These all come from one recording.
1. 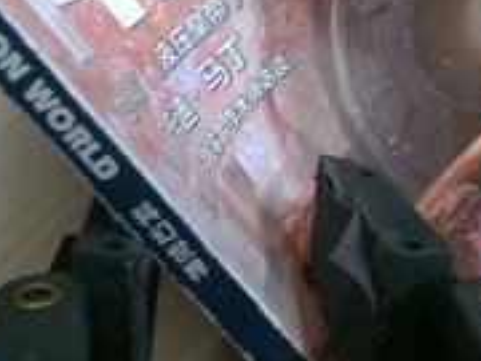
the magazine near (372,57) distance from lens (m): 0.15
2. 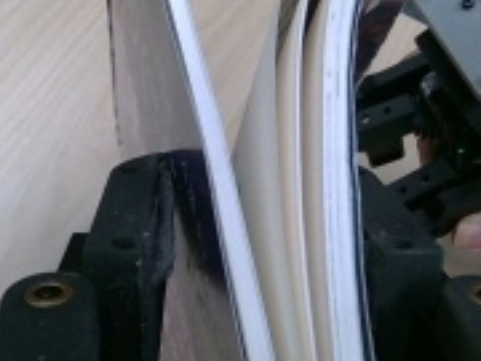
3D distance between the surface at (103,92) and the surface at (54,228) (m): 0.10
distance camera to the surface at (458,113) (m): 0.24
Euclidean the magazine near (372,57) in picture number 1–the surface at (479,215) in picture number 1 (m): 0.05
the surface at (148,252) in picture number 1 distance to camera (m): 0.08
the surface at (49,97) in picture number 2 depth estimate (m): 0.37
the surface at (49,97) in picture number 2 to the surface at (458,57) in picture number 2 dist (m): 0.26
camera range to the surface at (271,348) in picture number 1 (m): 0.08
